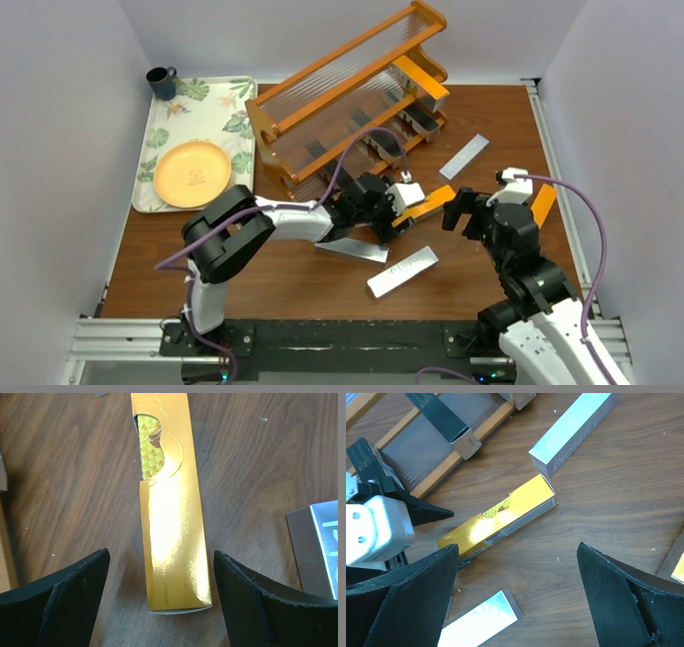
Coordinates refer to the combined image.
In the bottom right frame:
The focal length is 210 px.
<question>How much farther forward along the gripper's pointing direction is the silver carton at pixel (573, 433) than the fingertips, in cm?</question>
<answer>21.8</answer>
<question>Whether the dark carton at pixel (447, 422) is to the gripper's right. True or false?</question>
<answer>false</answer>
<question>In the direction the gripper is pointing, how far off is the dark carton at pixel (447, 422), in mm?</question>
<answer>253</answer>
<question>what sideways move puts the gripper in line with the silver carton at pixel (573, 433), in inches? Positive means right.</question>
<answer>3.2</answer>
